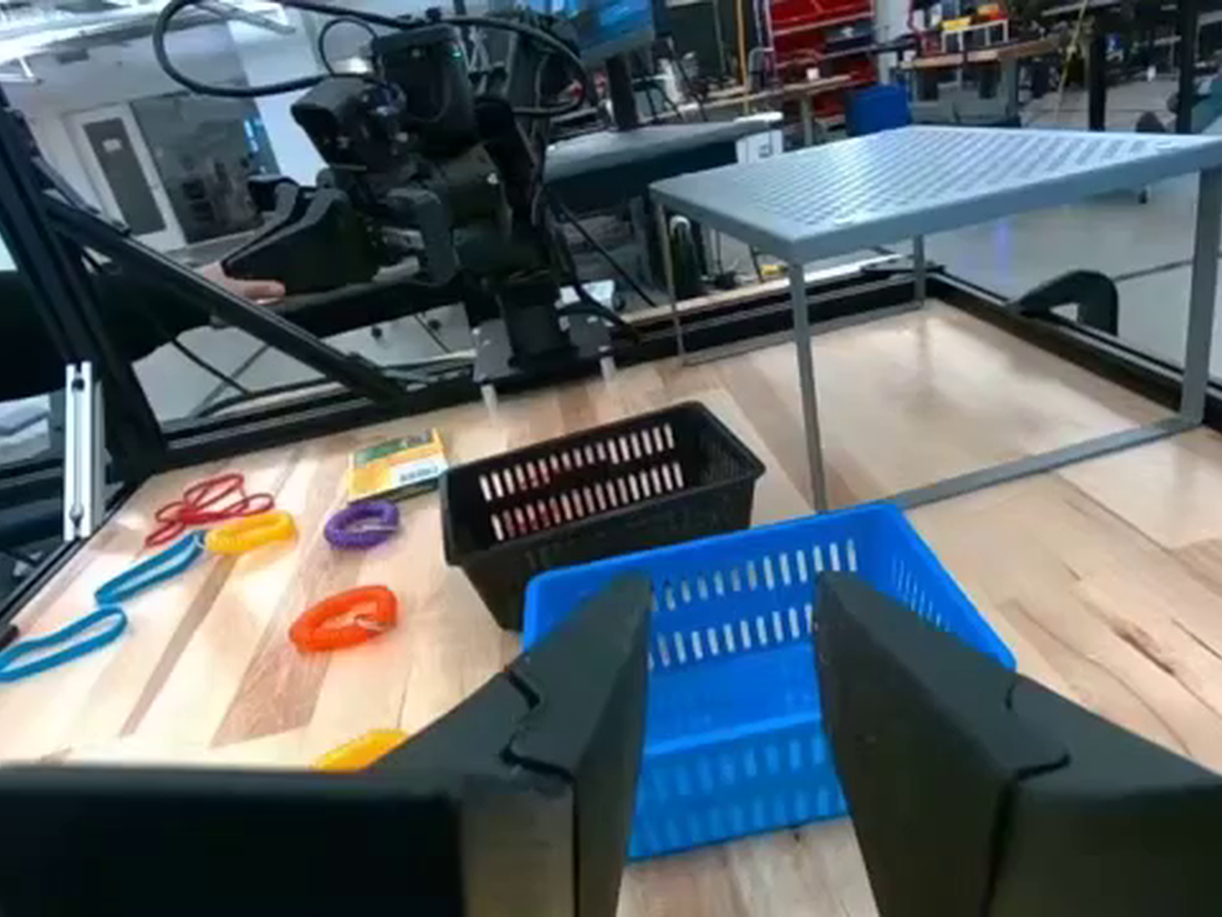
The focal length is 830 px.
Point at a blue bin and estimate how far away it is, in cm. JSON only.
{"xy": [739, 778], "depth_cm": 25.1}
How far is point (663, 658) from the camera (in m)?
0.351
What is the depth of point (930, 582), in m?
0.297
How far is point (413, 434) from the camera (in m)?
0.693
